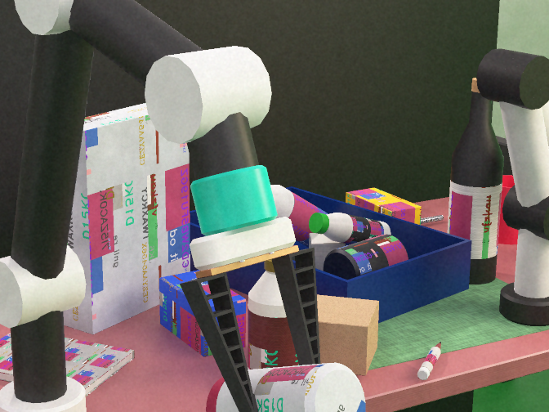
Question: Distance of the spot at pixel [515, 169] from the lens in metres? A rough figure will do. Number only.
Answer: 1.5

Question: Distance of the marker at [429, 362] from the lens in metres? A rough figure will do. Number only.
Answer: 1.4

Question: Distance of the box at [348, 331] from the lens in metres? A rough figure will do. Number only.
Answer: 1.4

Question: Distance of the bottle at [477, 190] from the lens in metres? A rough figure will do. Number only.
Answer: 1.6

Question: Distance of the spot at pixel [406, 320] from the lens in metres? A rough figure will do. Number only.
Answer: 1.5

